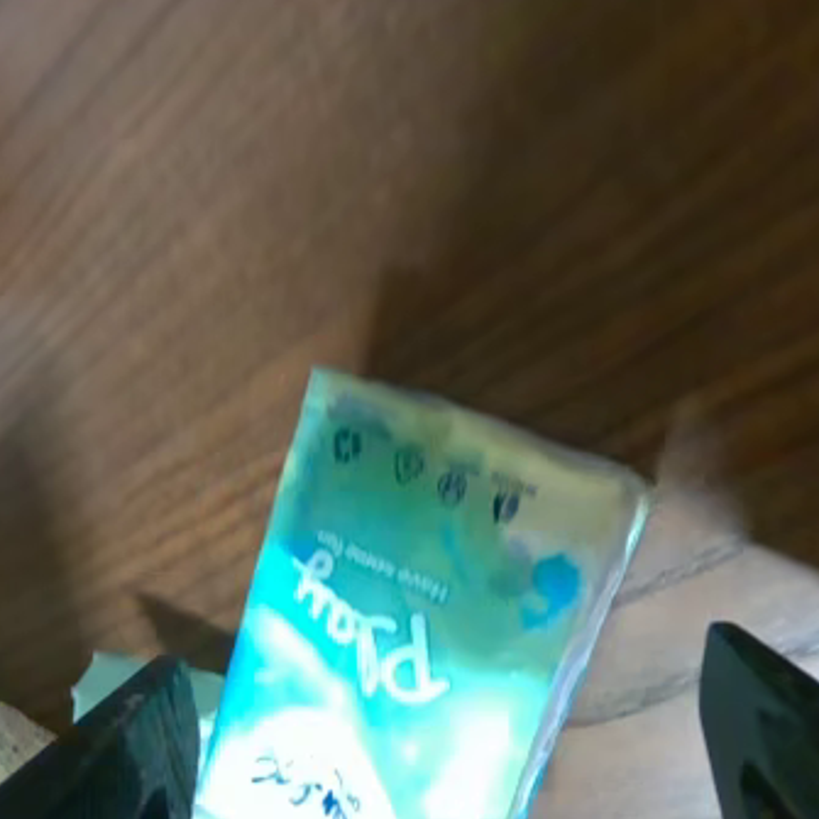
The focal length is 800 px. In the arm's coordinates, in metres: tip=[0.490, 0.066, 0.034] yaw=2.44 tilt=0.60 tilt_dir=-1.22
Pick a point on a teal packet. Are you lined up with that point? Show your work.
Teal packet: at (409, 644)
Going straight down, the gripper lands at: (459, 679)
Gap right in the image ~ -0.007 m
Gap up in the image ~ 0.003 m
Image right, in the arm's axes = (cos(yaw), sin(yaw)) = (cos(2.44), sin(2.44)) = (-0.764, 0.645)
Image up, in the arm's axes = (-sin(yaw), cos(yaw)) = (-0.645, -0.764)
Move = gap right * image right + gap up * image up = -0.007 * (-0.764, 0.645) + 0.003 * (-0.645, -0.764) = (0.003, -0.007) m
New position = tip + move = (0.490, 0.066) + (0.003, -0.007) = (0.493, 0.059) m
Distance to move = sqrt(0.003**2 + (-0.007)**2) = 0.008 m
Lined up (within 0.02 m)? 0.008 < 0.02, so yes
